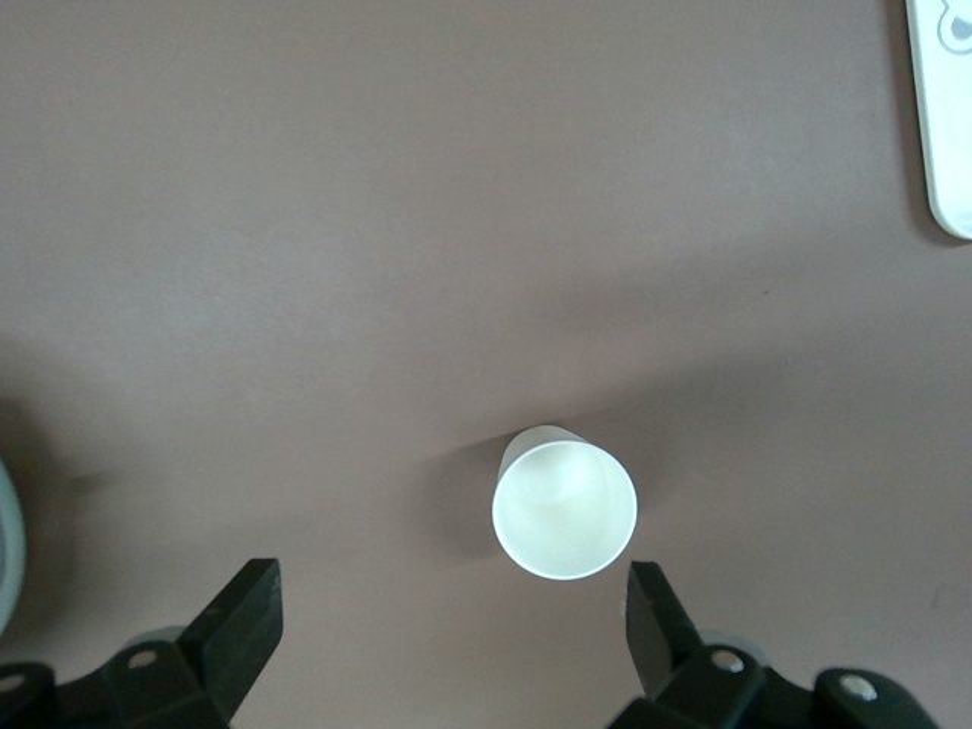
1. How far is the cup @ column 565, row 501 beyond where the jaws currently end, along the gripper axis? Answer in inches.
8.7 in
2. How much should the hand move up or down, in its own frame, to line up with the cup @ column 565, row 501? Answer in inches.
Down: 1.7 in
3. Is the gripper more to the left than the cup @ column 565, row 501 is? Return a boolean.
True
